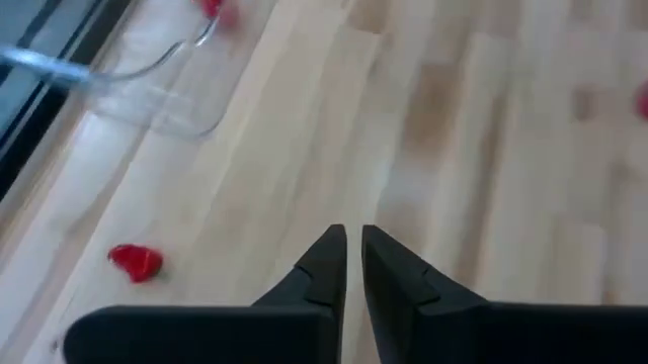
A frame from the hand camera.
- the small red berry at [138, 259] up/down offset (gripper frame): down by 3.3 inches
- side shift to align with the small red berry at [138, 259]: left by 6.1 inches
